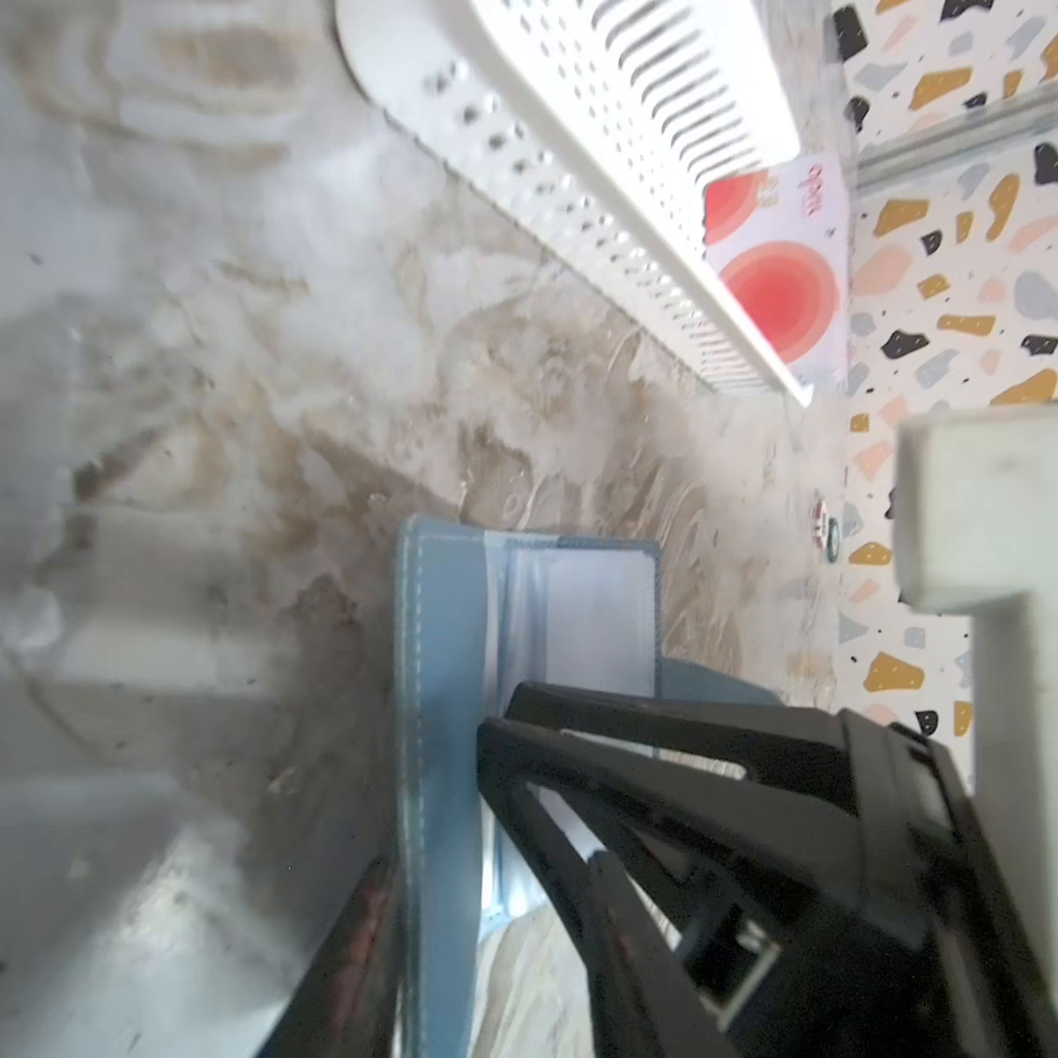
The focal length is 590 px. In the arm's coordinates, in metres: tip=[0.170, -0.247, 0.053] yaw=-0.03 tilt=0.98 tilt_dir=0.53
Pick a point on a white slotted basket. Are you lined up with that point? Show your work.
White slotted basket: at (653, 104)
Spot straight below the gripper: (314, 822)
Offset right in the picture ≈ 0.152 m
Offset up in the picture ≈ 0.219 m
Picture right, in the arm's axes = (cos(yaw), sin(yaw)) = (cos(-0.03), sin(-0.03)) = (1.000, -0.030)
Picture up, in the arm's axes = (-sin(yaw), cos(yaw)) = (0.030, 1.000)
Move = offset right * picture right + offset up * picture up = 0.152 * (1.000, -0.030) + 0.219 * (0.030, 1.000) = (0.159, 0.214) m
New position = tip + move = (0.170, -0.247) + (0.159, 0.214) = (0.329, -0.033) m
Distance to move = sqrt(0.159^2 + 0.214^2) = 0.267 m
Lined up (within 0.02 m)? 0.267 >= 0.02, so no
